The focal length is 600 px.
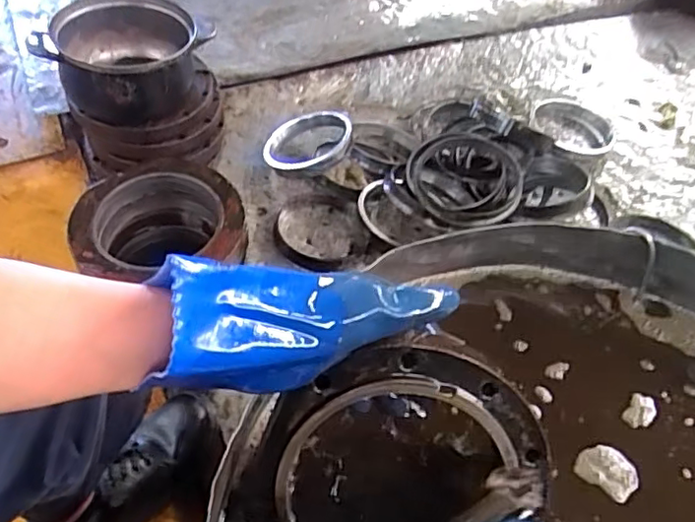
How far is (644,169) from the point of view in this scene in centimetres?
121.7

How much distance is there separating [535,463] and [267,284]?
9.76 inches

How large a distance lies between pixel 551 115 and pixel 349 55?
0.48 meters

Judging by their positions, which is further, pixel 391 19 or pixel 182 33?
pixel 391 19

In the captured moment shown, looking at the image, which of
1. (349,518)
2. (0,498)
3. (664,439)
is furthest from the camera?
(664,439)

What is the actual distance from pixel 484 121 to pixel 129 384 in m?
0.88

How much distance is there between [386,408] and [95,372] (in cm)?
22.2

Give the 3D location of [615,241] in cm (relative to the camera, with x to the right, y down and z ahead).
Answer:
(24.9, -2.0, 58.5)

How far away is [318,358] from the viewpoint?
382 millimetres

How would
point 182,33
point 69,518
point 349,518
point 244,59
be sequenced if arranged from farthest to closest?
1. point 244,59
2. point 182,33
3. point 69,518
4. point 349,518

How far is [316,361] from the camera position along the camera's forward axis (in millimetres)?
384

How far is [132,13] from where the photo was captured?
3.244ft

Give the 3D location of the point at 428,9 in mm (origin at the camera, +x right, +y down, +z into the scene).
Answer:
(216, -679, 1571)

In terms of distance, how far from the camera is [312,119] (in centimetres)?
115.3

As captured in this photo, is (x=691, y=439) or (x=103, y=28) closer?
(x=691, y=439)

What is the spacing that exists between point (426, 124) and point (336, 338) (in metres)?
0.93

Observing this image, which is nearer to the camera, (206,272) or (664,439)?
(206,272)

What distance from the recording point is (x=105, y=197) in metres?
0.77

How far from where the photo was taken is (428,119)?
120.1cm

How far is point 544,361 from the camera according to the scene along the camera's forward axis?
0.57 meters

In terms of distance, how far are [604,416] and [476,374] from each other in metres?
0.17

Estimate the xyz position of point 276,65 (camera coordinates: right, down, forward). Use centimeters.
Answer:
(-16.7, -45.6, 134.0)

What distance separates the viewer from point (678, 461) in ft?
1.74
